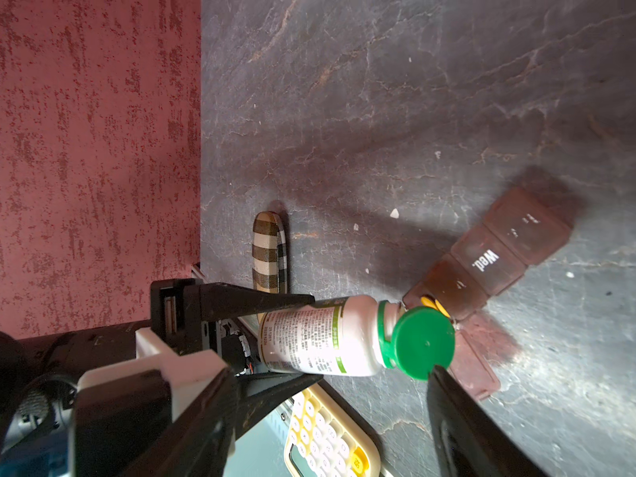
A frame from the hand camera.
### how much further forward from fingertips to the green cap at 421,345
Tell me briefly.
Close to 0.050 metres.

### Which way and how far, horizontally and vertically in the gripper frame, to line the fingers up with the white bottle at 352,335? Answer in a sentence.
Shift 0.017 metres right and 0.042 metres down.

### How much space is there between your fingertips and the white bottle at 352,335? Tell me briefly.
About 0.076 metres.

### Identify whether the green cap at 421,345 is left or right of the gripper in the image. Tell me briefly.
Right.

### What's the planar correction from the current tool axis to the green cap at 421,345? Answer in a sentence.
Shift 0.056 metres right and 0.038 metres down.

